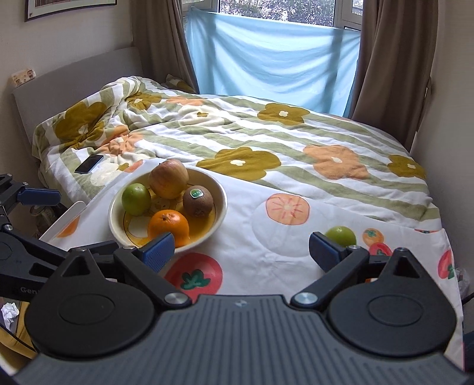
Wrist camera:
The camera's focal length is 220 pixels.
### If the phone is ranked as more distant from the camera than the green fruit at x=135, y=198, is that ranking correct or wrong?
Correct.

### If a radar at the camera scanned the scene, which of the apple or the phone would give the shorter echo delay?
The apple.

### Because of the phone, which side of the frame is the risky lane, left or right?
Left.

### Does moving the phone to the image centre require increasing its x-coordinate?
Yes.

